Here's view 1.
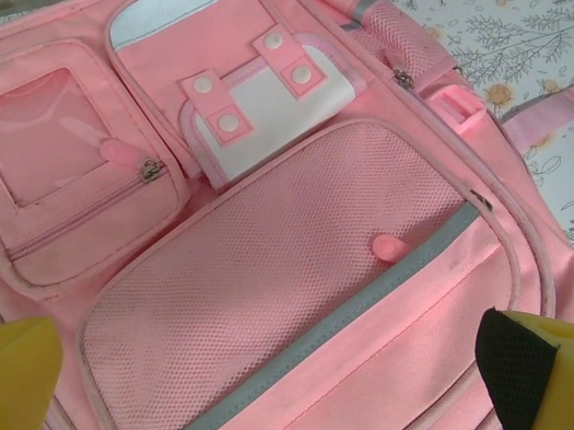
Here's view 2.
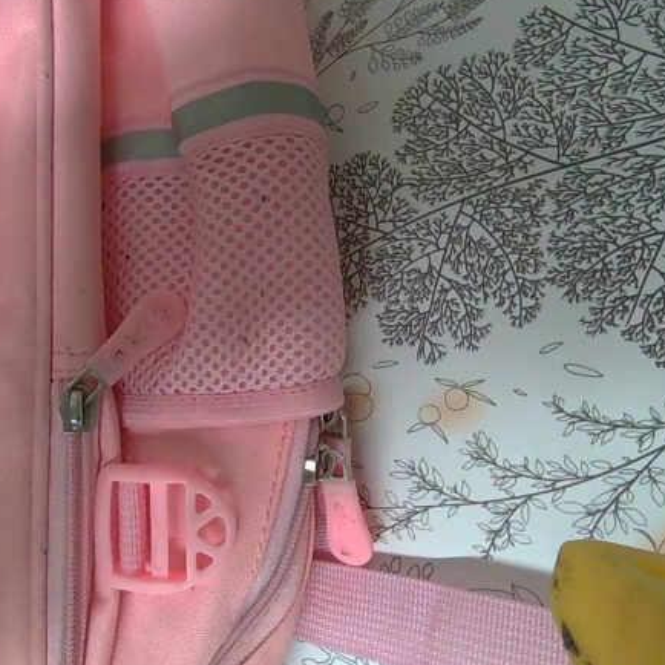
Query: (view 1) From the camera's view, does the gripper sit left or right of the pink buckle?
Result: left
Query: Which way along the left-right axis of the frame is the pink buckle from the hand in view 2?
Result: left
